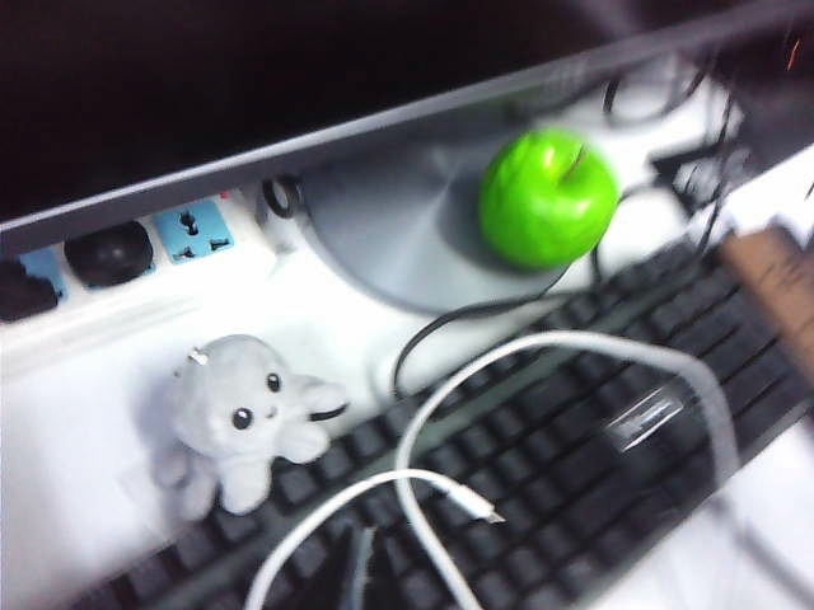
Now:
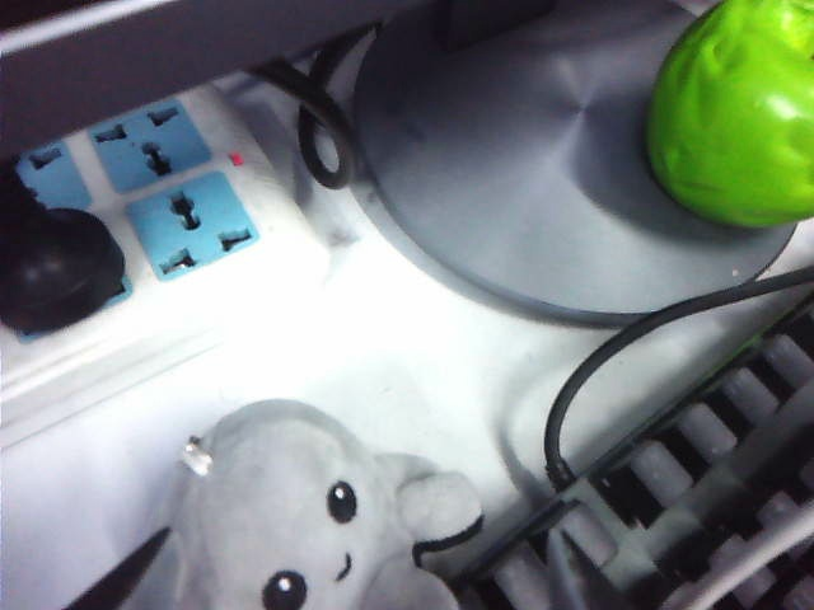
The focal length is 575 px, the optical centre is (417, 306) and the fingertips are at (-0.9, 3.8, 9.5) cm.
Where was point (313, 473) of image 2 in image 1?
[260, 366]
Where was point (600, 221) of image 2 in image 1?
[448, 254]
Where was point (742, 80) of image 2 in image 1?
[517, 189]
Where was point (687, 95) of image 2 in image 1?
[491, 192]
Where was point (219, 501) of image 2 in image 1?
[212, 374]
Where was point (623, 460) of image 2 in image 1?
[435, 386]
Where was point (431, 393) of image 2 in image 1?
[330, 347]
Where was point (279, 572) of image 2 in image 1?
[240, 408]
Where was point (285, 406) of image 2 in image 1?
[247, 336]
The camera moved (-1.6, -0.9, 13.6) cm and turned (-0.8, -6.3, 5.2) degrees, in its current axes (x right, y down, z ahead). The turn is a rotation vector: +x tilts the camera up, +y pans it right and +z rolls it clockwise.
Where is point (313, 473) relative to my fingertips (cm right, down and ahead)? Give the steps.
Match in image 1: (260, 366)
Lens distortion: small
Without the rotation = (260, 366) rotated by (0.8, 6.3, -5.2) degrees = (332, 367)
Disparity in y = 367 − 473 = -106 px
Pixels from centre = 367 − 306 = 61 px
Depth = (focal length × move down − pixels from centre × move ahead) ÷ disparity = (575 × (-0.9) − 61 × 13.6) ÷ (-106) = (-517.5 − 829.6) ÷ (-106) = -1347.1 ÷ (-106) = 12.7 cm
Right of the camera = (x − centre x) × depth ÷ focal length = (313 − 417) × 12.7 ÷ 575 = -2.3 cm
Down from the camera = (y − centre y) × depth ÷ focal length = (473 − 306) × 12.7 ÷ 575 = 3.7 cm
Offset = (right, down, depth) − fingertips = (-2.3, 3.7, 12.7) − (-0.9, 3.8, 9.5) = (-1.4, -0.1, 3.2) cm
Would closing now pinch that exact spot? no
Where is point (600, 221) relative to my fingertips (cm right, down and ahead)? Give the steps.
Match in image 1: (448, 254)
Lens distortion: small
Without the rotation = (448, 254) rotated by (0.8, 6.3, -5.2) degrees = (507, 240)
Disparity in x = 507 − 600 = -93 px
Pixels from centre = 507 − 417 = 90 px
Depth = (focal length × move right − pixels from centre × move ahead) ÷ disparity = (575 × (-1.6) − 90 × 13.6) ÷ (-93) = (-920 − 1224) ÷ (-93) = -2144 ÷ (-93) = 23.1 cm
Right of the camera = (x − centre x) × depth ÷ focal length = (600 − 417) × 23.1 ÷ 575 = 7.4 cm
Down from the camera = (y − centre y) × depth ÷ focal length = (221 − 306) × 23.1 ÷ 575 = -3.4 cm
Offset = (right, down, depth) − fingertips = (7.4, -3.4, 23.1) − (-0.9, 3.8, 9.5) = (8.3, -7.2, 13.6) cm
Would closing now pinch that exact spot? no
